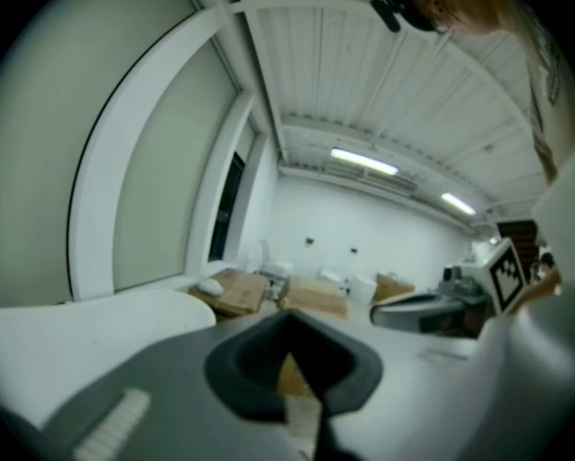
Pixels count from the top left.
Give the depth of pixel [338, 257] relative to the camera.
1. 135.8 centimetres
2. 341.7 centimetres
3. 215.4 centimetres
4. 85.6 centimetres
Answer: 2.
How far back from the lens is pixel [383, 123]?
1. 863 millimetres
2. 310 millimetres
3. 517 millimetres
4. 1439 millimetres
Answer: 4.
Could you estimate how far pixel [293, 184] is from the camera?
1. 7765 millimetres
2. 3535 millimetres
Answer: 2.
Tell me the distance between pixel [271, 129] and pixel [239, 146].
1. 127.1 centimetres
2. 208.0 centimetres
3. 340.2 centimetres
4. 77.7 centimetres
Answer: 4.
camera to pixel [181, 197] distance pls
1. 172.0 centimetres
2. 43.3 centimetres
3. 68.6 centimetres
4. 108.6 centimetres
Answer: 4.
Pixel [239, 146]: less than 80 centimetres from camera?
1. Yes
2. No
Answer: 2.
